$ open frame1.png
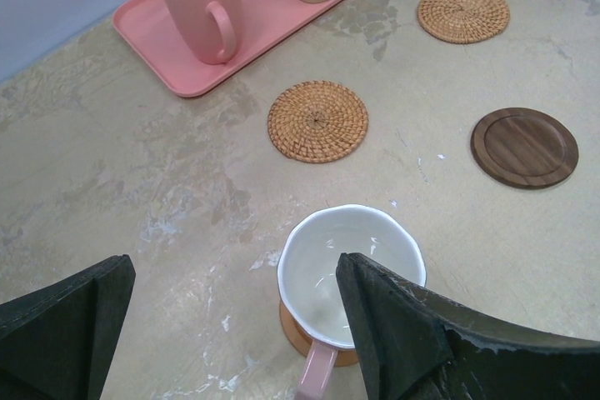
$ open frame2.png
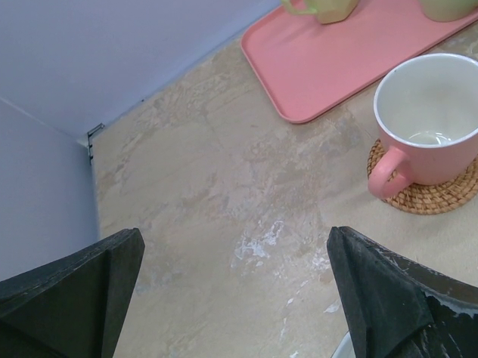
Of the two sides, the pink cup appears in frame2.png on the right.
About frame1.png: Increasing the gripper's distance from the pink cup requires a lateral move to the right.
